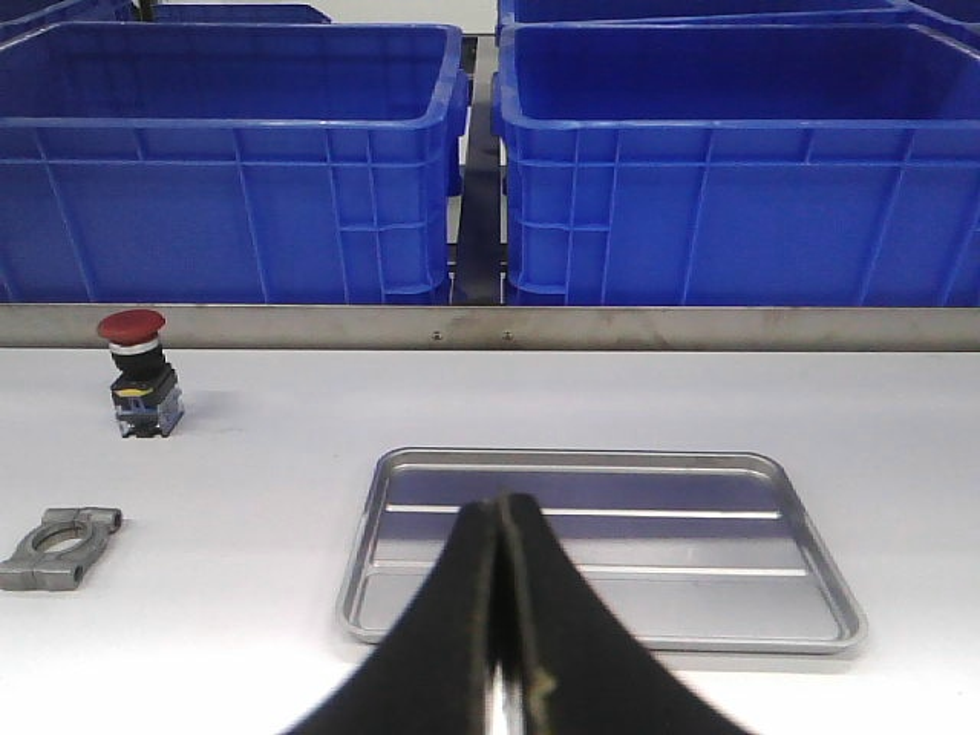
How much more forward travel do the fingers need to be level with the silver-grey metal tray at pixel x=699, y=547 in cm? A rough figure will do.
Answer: ~23 centimeters
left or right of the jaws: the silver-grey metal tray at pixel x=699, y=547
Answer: Right
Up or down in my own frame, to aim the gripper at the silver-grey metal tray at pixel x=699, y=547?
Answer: Down
